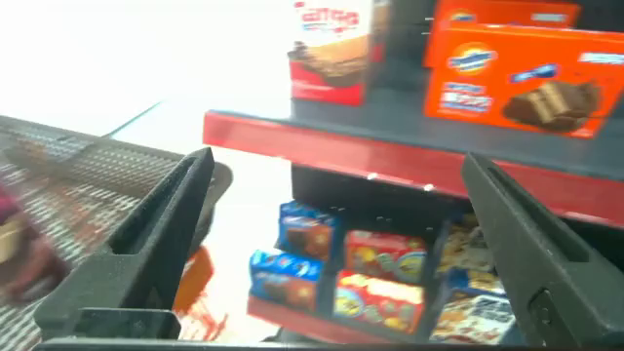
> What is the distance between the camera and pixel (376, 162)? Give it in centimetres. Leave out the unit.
34.7
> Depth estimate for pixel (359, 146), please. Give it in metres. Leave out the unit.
0.344
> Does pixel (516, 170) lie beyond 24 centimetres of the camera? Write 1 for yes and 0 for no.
1
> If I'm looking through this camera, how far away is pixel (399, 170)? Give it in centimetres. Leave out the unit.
34.3
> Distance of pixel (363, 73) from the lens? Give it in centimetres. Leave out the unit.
36.6
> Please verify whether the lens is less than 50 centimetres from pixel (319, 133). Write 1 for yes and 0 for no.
1
